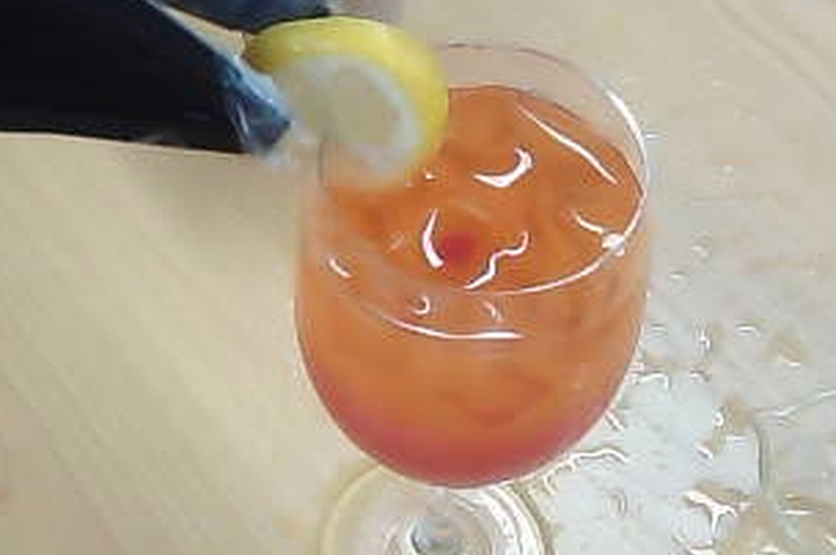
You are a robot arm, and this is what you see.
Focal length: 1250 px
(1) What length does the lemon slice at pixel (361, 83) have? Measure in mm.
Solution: I'd put the lemon slice at pixel (361, 83) at 38 mm.
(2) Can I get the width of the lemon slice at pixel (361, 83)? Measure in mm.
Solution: I'd estimate 27 mm.
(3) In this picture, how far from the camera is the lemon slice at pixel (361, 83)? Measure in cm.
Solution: 24.1 cm or so.
